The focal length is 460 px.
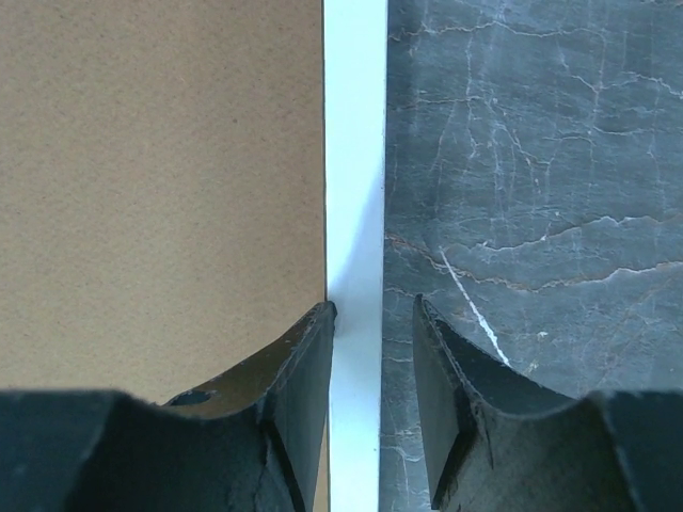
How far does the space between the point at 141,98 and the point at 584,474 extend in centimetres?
15.4

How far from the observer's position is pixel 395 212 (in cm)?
16.6

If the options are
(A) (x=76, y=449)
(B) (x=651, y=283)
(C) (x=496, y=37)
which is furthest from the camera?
(B) (x=651, y=283)

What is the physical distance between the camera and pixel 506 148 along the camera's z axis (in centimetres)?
16.0

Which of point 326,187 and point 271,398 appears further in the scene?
point 326,187

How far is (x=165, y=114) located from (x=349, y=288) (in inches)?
3.17

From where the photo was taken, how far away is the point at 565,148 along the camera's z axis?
159mm

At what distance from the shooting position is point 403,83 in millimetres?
155

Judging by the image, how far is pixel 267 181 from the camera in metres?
0.154

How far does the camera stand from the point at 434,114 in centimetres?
15.8

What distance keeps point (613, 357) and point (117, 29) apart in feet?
0.699

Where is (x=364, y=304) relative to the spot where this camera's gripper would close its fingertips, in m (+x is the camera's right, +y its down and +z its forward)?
(-0.001, -0.001, 0.009)

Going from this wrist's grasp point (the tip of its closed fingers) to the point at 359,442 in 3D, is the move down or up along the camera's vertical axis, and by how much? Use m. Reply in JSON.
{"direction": "down", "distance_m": 0.052}

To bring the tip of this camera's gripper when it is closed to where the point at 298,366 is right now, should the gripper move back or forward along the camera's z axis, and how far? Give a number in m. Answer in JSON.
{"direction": "back", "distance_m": 0.057}

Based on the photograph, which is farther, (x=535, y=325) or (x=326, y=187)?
(x=535, y=325)

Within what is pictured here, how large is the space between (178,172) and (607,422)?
0.480 ft

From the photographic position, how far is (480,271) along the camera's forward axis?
0.171 metres

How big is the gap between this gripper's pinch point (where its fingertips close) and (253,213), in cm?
5.0

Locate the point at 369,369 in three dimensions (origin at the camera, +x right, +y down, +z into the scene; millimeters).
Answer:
(10, 40, 163)

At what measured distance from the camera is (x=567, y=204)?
16.4 centimetres

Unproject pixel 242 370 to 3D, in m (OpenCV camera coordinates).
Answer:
(-0.019, 0.022, 0.090)

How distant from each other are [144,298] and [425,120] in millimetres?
115

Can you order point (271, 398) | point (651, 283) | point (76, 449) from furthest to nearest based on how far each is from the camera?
1. point (651, 283)
2. point (271, 398)
3. point (76, 449)

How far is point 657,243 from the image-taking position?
0.167 m

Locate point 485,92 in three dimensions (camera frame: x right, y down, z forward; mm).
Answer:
(50, -56, 155)

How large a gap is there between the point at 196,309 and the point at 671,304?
18.2cm
